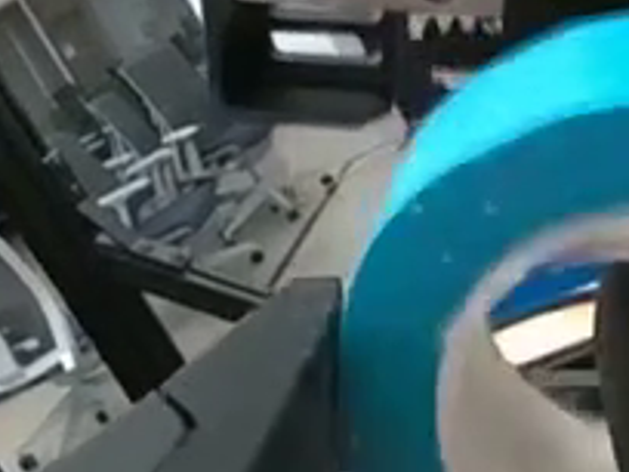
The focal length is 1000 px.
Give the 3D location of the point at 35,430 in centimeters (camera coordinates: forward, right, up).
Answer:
(358.0, -95.8, -66.1)

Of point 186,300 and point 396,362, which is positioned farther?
point 186,300

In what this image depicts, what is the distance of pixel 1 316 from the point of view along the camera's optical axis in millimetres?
3570

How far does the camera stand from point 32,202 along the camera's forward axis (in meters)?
0.621

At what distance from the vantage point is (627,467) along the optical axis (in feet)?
0.317

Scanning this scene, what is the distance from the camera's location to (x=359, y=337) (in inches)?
3.70

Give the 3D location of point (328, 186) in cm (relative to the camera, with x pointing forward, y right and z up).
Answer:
(488.8, 7.2, 24.8)

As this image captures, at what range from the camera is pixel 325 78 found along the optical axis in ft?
0.605

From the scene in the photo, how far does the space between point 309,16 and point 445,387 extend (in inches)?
3.82

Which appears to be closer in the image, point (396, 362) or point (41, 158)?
point (396, 362)

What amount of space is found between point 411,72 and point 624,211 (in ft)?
0.328

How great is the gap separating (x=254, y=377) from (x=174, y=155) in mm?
4711

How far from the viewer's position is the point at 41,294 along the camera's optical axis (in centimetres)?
350.4

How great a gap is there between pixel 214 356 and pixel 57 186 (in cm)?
56.2

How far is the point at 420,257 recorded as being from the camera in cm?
9.0

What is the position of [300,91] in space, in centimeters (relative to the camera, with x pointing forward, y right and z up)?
(18.5, -0.2, 2.7)

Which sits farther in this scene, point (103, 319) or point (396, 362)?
point (103, 319)

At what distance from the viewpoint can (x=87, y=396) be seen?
362.1 centimetres

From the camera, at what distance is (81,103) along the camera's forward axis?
4835mm

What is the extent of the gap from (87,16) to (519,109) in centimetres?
498.0

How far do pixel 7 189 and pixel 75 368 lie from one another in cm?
303.6
